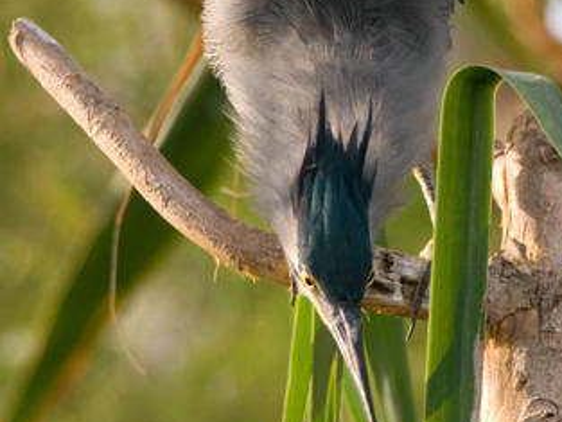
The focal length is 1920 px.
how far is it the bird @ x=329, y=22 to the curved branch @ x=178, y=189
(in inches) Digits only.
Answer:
7.6
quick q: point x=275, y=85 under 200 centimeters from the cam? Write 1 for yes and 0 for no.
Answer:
1
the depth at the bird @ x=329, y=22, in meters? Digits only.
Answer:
0.867
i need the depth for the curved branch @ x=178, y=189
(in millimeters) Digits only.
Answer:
705
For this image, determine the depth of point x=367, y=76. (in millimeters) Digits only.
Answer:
849
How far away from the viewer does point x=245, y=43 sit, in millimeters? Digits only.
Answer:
904
